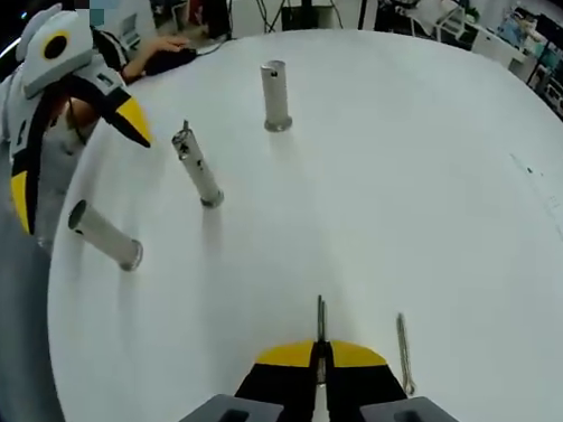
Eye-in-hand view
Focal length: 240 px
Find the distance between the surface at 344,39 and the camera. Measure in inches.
14.8 inches.

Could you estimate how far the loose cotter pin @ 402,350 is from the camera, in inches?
4.2 inches.

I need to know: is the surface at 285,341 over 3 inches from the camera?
Yes.

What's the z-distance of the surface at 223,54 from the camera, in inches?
14.2 inches.

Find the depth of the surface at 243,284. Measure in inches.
5.5 inches.

